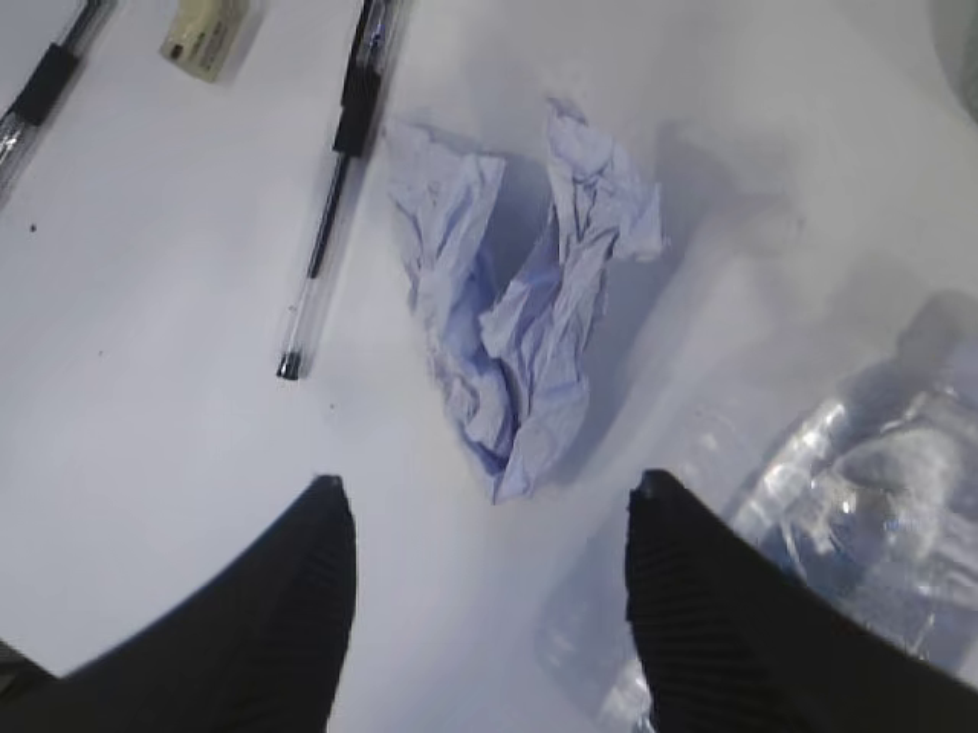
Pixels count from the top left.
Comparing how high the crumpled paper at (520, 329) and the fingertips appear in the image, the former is higher.
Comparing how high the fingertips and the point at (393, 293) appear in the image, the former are lower.
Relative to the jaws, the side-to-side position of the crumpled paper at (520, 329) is 1.3 cm right.
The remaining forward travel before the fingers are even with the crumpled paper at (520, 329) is 10.5 cm.
